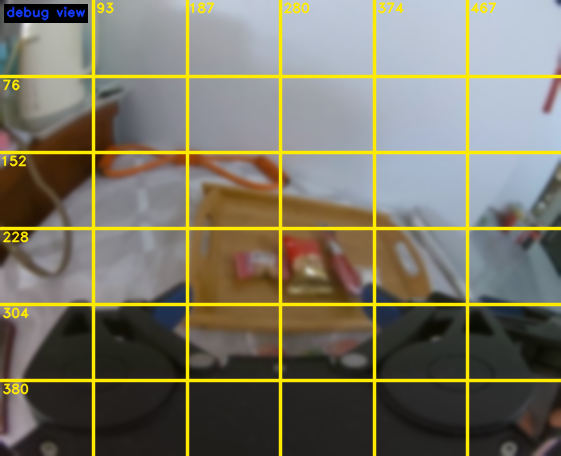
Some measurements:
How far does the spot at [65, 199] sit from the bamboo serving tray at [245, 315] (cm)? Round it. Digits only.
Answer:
42
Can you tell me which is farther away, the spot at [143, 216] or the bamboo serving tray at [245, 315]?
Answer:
spot at [143, 216]
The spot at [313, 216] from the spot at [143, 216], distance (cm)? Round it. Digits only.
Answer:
29
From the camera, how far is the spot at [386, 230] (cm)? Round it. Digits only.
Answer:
48
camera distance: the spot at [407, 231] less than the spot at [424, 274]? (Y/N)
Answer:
N
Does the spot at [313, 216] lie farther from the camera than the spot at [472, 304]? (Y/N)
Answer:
Y
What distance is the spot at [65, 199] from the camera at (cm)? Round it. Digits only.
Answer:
38
